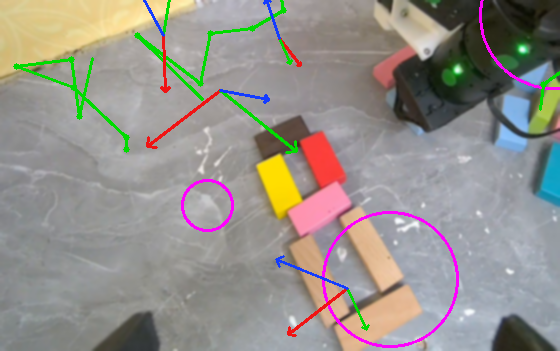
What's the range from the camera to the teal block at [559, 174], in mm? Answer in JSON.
{"value_mm": 323}
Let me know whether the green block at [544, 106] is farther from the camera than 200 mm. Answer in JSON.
{"value": true}
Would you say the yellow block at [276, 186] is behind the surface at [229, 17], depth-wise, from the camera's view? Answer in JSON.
{"value": false}
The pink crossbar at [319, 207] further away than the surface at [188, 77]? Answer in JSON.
{"value": false}
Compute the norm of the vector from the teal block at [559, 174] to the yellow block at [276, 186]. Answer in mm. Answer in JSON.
{"value_mm": 287}
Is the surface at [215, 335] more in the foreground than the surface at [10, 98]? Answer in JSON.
{"value": true}
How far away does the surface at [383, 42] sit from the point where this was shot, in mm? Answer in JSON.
{"value_mm": 451}
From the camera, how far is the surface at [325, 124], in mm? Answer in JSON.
{"value_mm": 411}
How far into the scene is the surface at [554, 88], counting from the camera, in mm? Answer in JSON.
{"value_mm": 345}
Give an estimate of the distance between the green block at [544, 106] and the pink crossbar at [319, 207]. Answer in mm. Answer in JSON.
{"value_mm": 263}
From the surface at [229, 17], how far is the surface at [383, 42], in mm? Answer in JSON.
{"value_mm": 236}
